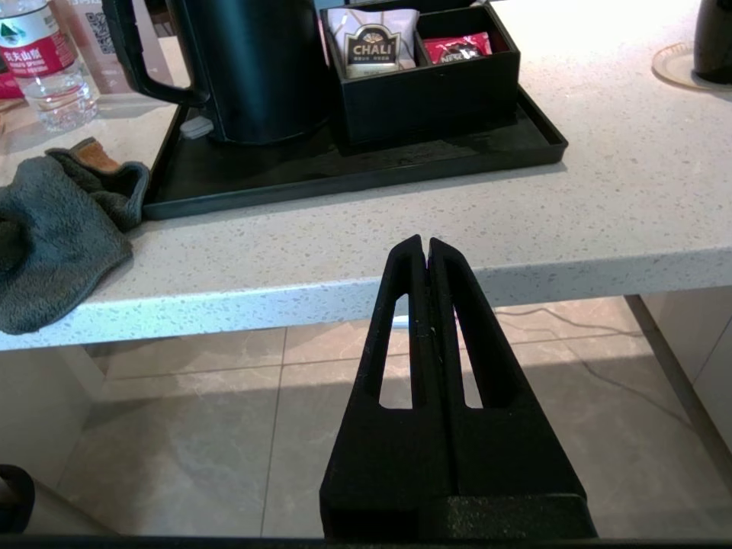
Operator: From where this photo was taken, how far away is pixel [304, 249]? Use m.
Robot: 0.386
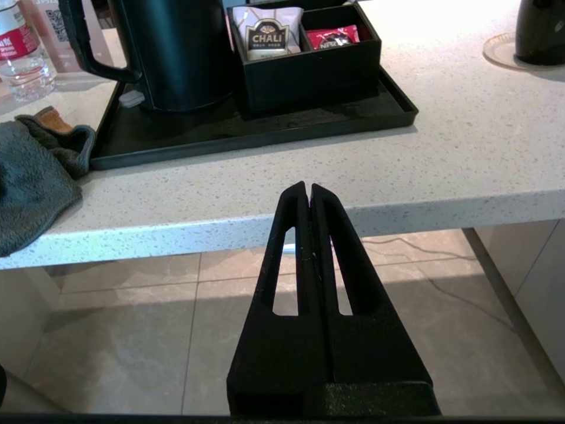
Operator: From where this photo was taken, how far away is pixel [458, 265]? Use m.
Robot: 1.348
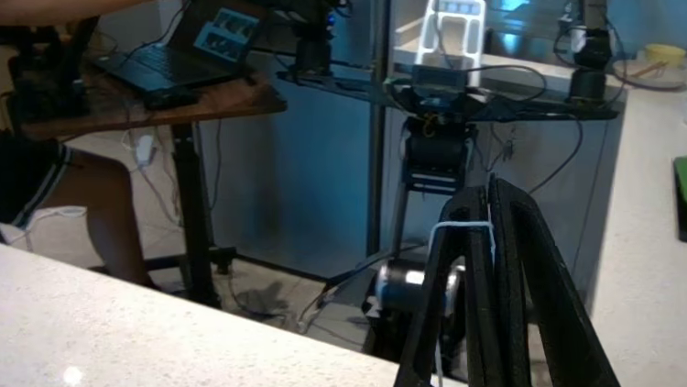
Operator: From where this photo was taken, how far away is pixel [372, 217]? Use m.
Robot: 1.783
